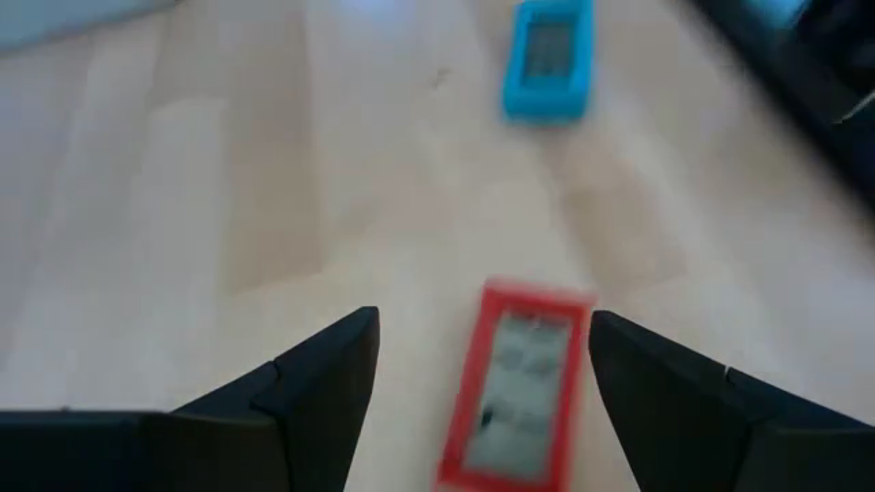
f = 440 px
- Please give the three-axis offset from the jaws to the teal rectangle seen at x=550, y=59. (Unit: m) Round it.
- 0.04 m right / 0.07 m up / 0.13 m forward
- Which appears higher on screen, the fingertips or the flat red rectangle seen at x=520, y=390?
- the fingertips
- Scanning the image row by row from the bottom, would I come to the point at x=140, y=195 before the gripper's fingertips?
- no
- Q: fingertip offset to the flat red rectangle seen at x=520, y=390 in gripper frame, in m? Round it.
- 0.02 m right / 0.04 m down / 0.02 m forward
